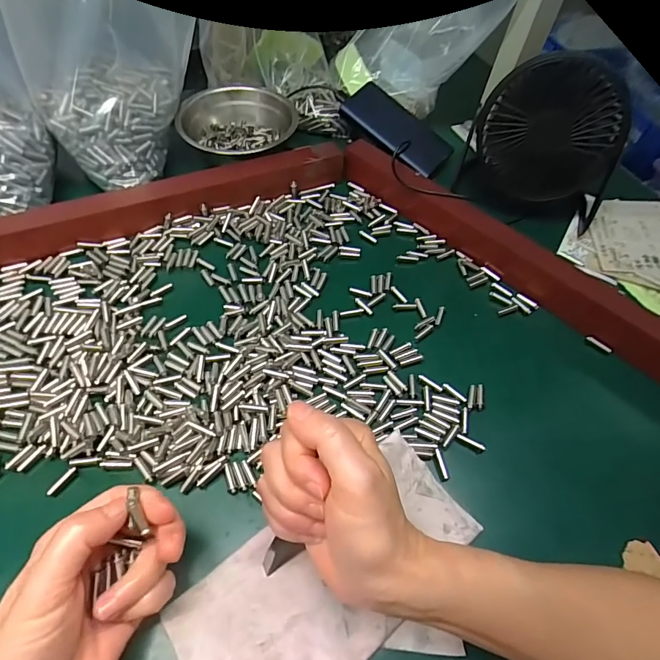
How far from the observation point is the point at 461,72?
20.33 inches

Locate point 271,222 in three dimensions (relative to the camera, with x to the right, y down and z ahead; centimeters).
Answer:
(-5.7, -10.7, 42.7)

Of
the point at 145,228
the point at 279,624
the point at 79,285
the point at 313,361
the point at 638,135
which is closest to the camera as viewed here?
the point at 279,624

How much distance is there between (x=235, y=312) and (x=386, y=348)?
0.131 m

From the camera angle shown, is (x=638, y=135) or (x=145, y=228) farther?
(x=638, y=135)

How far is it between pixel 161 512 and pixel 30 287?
10.52 inches

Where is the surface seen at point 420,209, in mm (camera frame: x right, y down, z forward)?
(91, -121, 436)

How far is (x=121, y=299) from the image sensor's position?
0.373 meters

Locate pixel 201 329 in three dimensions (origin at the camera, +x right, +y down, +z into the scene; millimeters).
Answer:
(-106, 0, 358)

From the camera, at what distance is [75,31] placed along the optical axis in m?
0.358

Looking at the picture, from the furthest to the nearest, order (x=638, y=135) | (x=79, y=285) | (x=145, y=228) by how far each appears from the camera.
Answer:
(x=638, y=135), (x=145, y=228), (x=79, y=285)

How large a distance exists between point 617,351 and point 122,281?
16.71 inches

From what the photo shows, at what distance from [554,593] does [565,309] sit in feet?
0.801

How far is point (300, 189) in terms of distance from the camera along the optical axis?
0.457 m

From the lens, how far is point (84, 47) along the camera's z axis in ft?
1.205

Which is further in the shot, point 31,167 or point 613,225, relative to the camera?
point 613,225

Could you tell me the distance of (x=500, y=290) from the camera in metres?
0.395

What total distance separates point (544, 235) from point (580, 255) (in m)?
0.050

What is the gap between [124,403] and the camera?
0.318m

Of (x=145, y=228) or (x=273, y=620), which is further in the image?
(x=145, y=228)

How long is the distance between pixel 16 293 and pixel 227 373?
0.678ft

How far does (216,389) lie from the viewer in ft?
1.060

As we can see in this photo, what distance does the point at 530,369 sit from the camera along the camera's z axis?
1.531 ft
